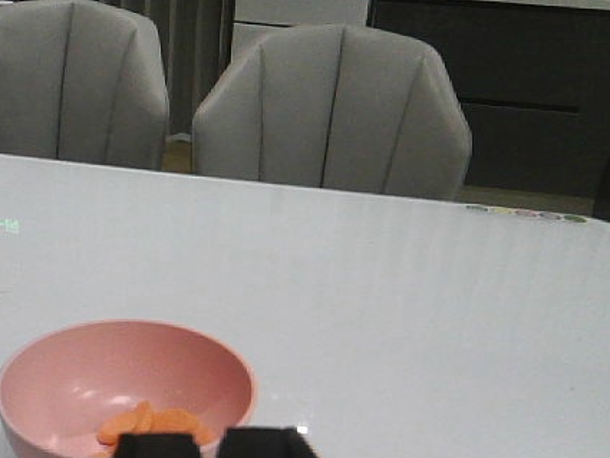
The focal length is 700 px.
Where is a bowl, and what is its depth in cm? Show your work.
Pixel: (79, 375)
Endpoints: (7, 434), (250, 371)
Apparent size = sqrt((250 - 7)**2 + (434 - 371)**2) = 251 px
Actual size ~ 13.9 cm
Distance = focal length * actual size / apparent size = 700 * 13.9 / 251 = 38.8 cm
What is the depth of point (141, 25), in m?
1.359
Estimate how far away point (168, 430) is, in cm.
40.7
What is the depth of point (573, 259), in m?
0.725
